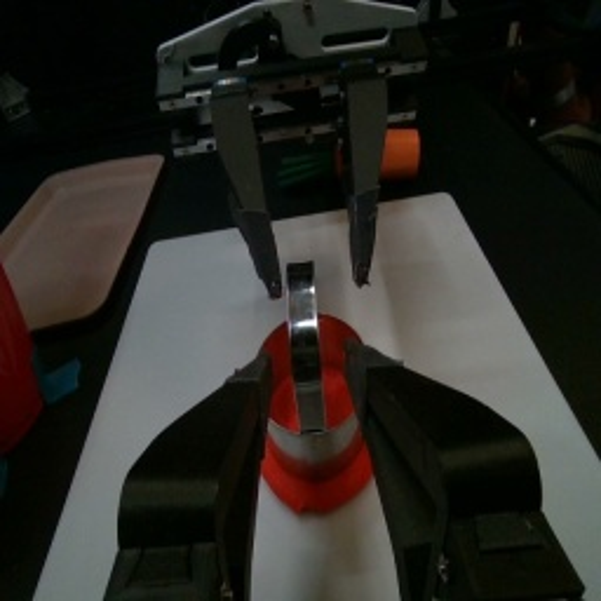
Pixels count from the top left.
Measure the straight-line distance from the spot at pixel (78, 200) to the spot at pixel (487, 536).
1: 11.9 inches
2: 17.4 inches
2
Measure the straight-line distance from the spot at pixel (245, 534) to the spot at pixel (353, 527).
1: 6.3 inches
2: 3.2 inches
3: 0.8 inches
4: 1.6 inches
2
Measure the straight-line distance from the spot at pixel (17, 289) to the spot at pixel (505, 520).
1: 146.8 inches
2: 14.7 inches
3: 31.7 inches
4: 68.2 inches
2
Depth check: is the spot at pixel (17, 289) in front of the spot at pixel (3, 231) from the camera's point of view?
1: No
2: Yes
2
